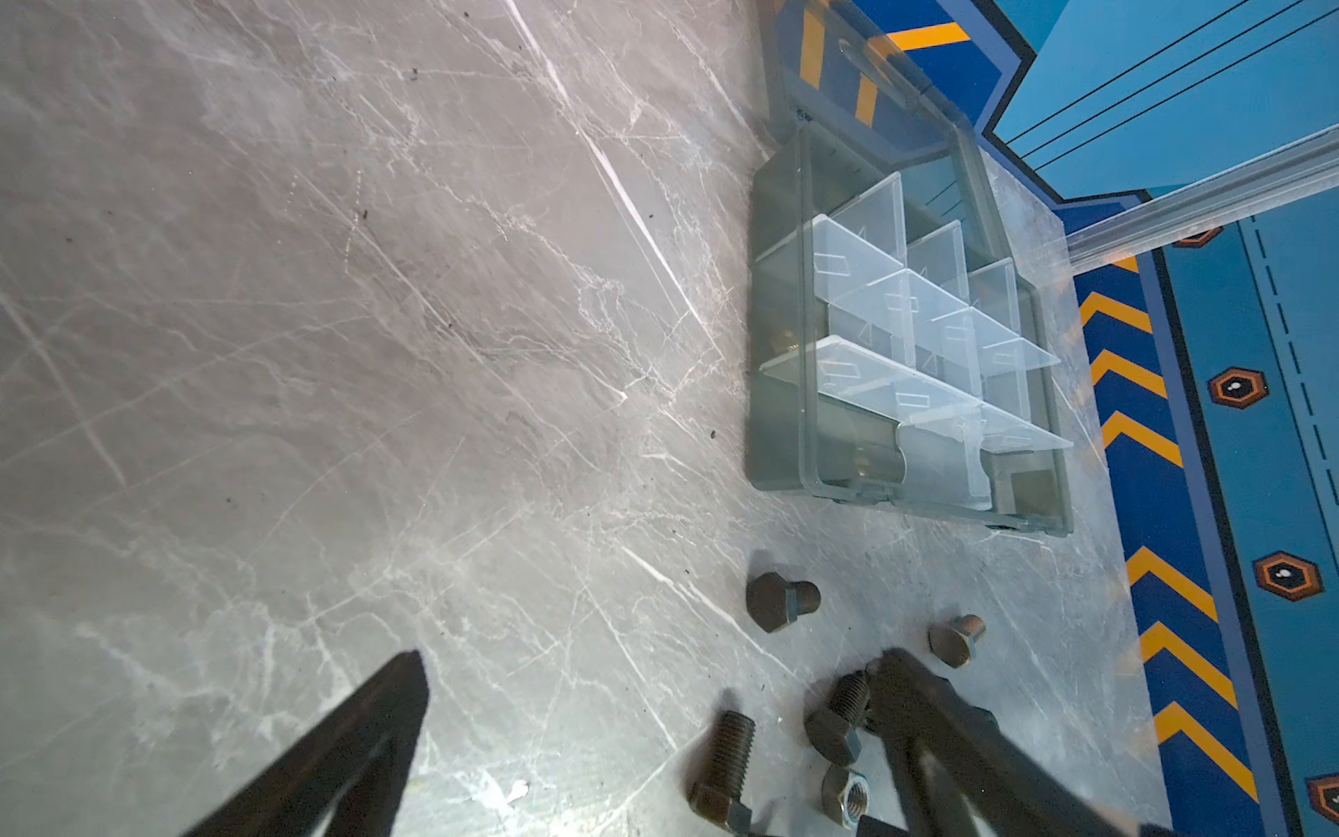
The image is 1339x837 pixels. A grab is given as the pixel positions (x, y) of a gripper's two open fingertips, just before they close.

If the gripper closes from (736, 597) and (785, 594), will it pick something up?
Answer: Yes

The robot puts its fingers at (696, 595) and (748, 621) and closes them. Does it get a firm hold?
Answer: No

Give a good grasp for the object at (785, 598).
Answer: [[734, 634], [787, 568]]

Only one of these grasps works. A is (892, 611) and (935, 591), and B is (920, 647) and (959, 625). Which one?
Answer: B

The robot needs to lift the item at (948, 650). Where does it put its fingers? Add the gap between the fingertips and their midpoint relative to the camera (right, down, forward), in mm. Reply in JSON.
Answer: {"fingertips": [[932, 599], [951, 684]], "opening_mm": 52, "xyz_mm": [198, 148, 320]}

